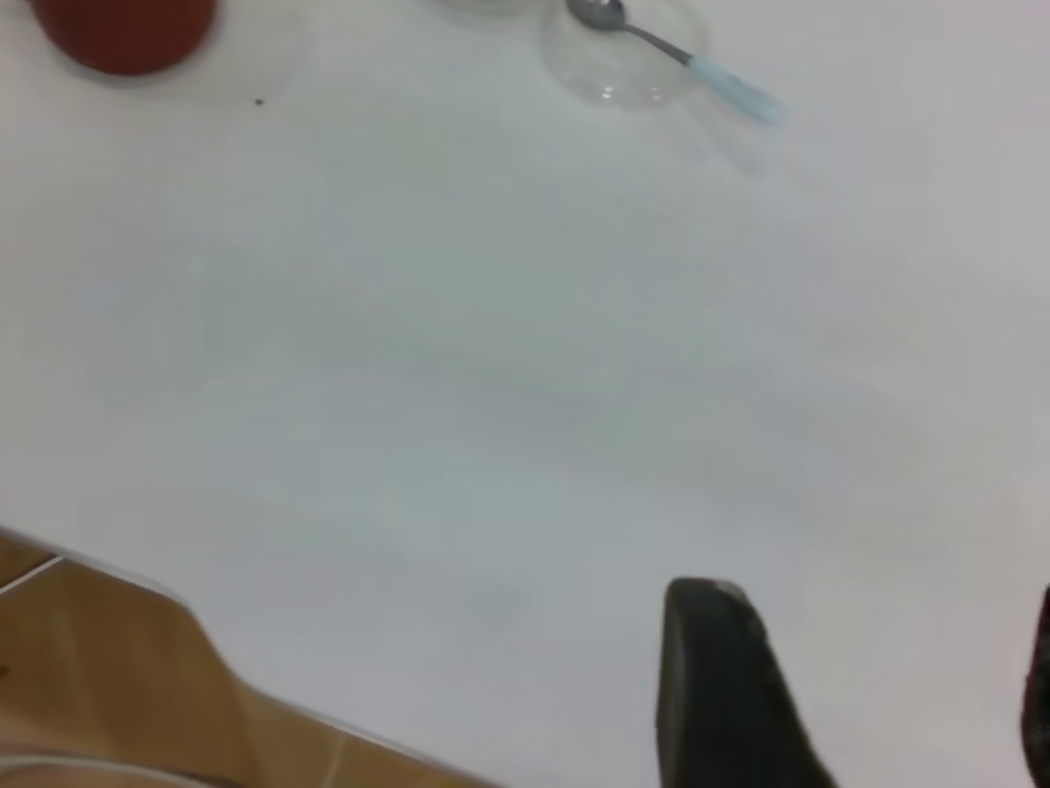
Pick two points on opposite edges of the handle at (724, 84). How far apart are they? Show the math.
Physical size ≈ 5.5 cm
Opposite edges: (688, 64), (783, 118)
Size in pixels = sqrt((783 - 688)^2 + (118 - 64)^2) = 109 px
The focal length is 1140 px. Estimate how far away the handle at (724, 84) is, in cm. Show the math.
Depth = focal length * physical size / size in pixels = 1140 * 5.5 / 109 = 57.5 cm
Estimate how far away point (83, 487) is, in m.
0.486
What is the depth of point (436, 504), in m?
0.487
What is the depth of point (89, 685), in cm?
121.0
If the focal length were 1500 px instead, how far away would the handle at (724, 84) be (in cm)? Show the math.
Depth = focal length * physical size / size in pixels = 1500 * 5.5 / 109 = 75.7 cm
